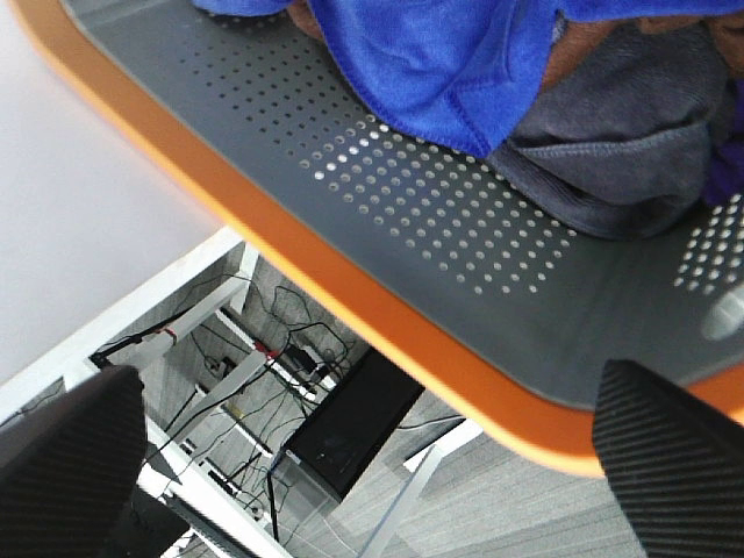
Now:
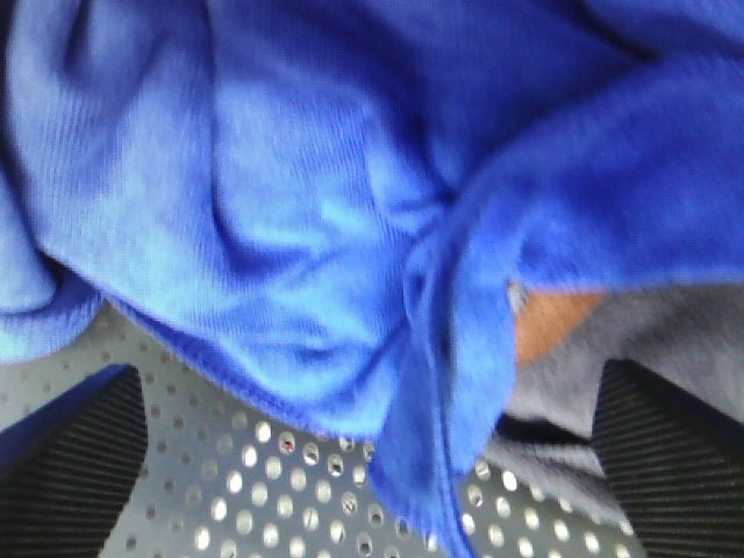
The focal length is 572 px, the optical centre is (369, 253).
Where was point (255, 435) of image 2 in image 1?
[356, 124]
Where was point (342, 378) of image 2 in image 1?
[426, 93]
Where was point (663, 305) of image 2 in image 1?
[636, 51]
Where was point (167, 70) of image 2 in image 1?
out of view
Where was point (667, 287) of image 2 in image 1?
[642, 40]
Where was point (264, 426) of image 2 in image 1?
[363, 122]
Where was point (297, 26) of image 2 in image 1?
out of view
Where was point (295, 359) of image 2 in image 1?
[401, 74]
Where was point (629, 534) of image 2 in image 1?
[572, 238]
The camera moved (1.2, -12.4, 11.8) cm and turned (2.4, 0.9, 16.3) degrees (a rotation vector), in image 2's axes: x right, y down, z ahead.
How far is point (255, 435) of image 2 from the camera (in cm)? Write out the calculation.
Match in image 1: (356, 124)
Lens distortion: small
Without the rotation = (356, 124) rotated by (-2.4, -0.9, -16.3) degrees = (315, 159)
Parallax in y = 159 − 435 = -276 px
Pixels from centre = 159 − 253 = -94 px
Depth = (focal length × move down − pixels from centre × move ahead) ÷ parallax = (572 × (-12.4) − (-94) × 11.8) ÷ (-276) = (-7092.8 − (-1109.2)) ÷ (-276) = -5983.6 ÷ (-276) = 21.7 cm
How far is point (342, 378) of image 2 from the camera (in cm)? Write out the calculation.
Match in image 1: (426, 93)
Lens distortion: small
Without the rotation = (426, 93) rotated by (-2.4, -0.9, -16.3) degrees = (373, 110)
Parallax in y = 110 − 378 = -268 px
Pixels from centre = 110 − 253 = -143 px
Depth = (focal length × move down − pixels from centre × move ahead) ÷ parallax = (572 × (-12.4) − (-143) × 11.8) ÷ (-268) = (-7092.8 − (-1687.4)) ÷ (-268) = -5405.4 ÷ (-268) = 20.2 cm
